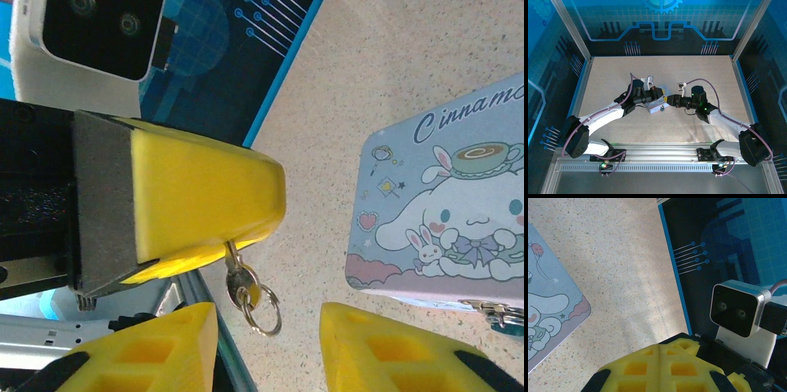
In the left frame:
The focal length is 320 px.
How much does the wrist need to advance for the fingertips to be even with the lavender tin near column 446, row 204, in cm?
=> 10.0 centimetres.
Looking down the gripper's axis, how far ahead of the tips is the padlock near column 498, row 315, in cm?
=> Approximately 5.7 centimetres.
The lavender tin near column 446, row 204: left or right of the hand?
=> Right, as far as I can tell.
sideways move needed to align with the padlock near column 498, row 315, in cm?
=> That's 12.4 centimetres to the right.
